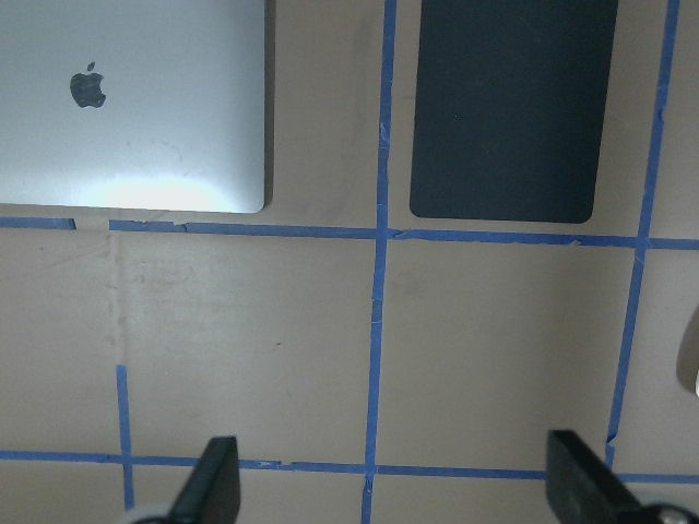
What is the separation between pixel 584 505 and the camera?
0.396 ft

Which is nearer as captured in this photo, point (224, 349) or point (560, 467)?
point (560, 467)

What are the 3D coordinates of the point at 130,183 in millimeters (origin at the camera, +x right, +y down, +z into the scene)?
(-196, -69, 450)

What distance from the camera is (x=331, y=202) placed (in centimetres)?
45.9

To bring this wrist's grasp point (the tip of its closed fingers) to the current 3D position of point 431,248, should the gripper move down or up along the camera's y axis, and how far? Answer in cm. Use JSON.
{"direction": "up", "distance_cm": 7.0}

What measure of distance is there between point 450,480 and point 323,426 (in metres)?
0.14

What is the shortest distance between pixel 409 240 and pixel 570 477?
346 mm

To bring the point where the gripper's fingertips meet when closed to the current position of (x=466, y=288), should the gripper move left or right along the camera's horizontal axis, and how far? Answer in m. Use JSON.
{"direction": "right", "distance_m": 0.096}

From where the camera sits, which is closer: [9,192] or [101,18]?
[101,18]

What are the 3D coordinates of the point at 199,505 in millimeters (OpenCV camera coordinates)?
(-33, 53, 111)

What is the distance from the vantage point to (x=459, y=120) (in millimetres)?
443

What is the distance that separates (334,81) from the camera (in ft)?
1.44

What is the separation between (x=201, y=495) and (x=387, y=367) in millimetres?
386

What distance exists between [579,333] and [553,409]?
8.1 centimetres

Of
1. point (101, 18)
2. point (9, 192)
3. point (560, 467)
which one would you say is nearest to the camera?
point (560, 467)

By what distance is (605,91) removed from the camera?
0.44m

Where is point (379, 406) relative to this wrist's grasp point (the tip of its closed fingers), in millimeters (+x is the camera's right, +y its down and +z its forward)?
(15, 84, 339)

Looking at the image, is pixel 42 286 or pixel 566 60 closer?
pixel 566 60

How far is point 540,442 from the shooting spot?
1.657ft

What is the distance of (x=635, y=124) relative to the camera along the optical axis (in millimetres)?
443

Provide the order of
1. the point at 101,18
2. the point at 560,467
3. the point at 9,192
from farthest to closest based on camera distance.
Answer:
the point at 9,192
the point at 101,18
the point at 560,467

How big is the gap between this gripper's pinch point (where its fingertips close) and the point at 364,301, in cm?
31.9

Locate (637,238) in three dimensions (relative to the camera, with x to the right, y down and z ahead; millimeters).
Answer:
(261, -22, 464)

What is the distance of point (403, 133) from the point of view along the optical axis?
44.6cm

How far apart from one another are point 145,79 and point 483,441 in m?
0.46

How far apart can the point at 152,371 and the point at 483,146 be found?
37.6 cm

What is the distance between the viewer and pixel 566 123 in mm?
443
